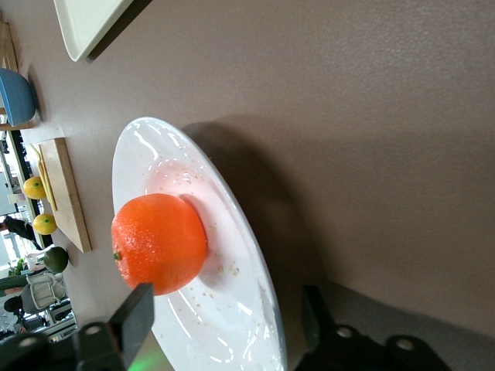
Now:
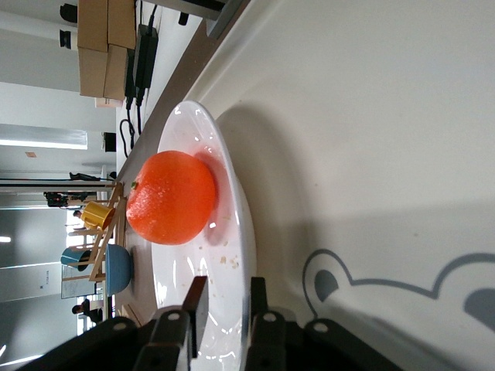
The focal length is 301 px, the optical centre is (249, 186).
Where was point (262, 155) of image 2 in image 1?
out of view
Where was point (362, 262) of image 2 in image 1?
out of view
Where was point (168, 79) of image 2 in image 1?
out of view
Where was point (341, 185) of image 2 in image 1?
out of view
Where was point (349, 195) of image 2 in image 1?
out of view
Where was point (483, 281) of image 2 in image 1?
out of view
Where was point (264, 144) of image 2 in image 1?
out of view
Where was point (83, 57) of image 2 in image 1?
out of view
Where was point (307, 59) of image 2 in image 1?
out of view
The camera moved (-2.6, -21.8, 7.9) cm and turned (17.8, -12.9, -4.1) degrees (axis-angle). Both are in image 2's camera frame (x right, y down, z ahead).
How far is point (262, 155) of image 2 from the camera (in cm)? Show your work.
In image 1: out of view, so can't triangulate
Depth by eye ≈ 19.7 cm
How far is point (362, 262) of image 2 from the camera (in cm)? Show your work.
In image 1: out of view, so can't triangulate
Depth by eye ≈ 12.6 cm
